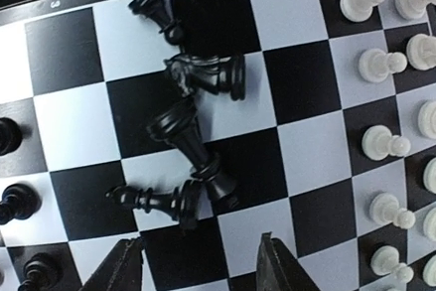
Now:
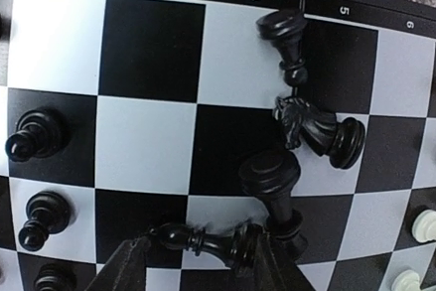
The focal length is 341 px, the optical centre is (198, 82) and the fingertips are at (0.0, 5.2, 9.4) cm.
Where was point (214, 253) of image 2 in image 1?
[159, 209]
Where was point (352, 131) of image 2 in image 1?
[231, 65]
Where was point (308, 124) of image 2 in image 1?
[196, 72]
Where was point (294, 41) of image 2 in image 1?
[157, 5]
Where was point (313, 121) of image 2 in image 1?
[200, 68]
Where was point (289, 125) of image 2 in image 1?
[178, 77]
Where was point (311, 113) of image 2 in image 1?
[197, 63]
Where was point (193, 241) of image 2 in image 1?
[141, 201]
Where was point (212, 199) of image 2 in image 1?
[144, 158]
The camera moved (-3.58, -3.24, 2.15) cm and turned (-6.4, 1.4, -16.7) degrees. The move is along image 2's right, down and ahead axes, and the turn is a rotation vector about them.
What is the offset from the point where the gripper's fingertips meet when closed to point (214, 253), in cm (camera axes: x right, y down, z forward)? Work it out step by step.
In image 1: (159, 209)
Lens distortion: too large to triangulate
Depth by eye ≈ 10.5 cm
Right of the camera ≈ 0.5 cm
Down from the camera ≈ 5.8 cm
Offset = (right, down, depth) - fingertips = (0.5, 5.8, 10.5) - (0.0, 5.2, 9.4) = (0.5, 0.6, 1.1) cm
Would closing now pinch that exact spot? maybe
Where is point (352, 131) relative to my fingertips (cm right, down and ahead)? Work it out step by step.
In image 1: (231, 65)
Lens distortion: too large to triangulate
Depth by eye ≈ 10.0 cm
Right of the camera ≈ 4.9 cm
Down from the camera ≈ 1.6 cm
Offset = (right, down, depth) - fingertips = (4.9, 1.6, 10.0) - (0.0, 5.2, 9.4) = (4.9, -3.6, 0.6) cm
Would closing now pinch that exact spot? no
